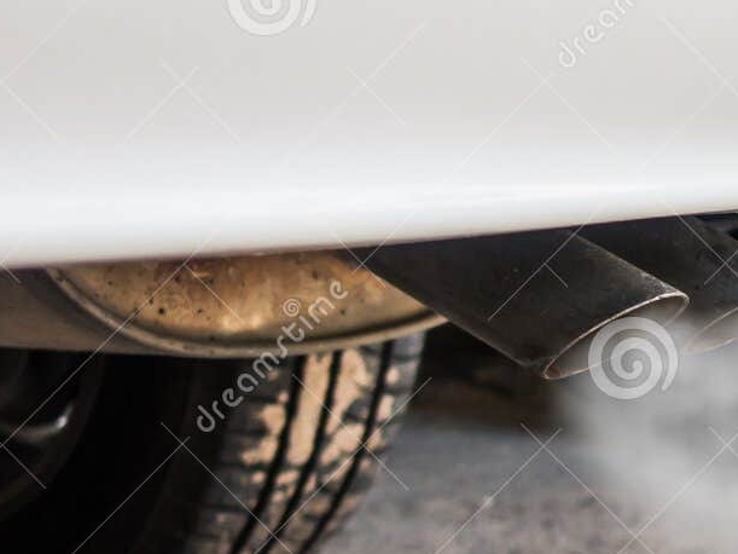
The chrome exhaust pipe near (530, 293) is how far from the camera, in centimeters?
120 centimeters

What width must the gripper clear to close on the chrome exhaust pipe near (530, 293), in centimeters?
6 centimeters

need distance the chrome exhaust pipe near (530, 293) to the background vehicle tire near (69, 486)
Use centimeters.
58 centimeters

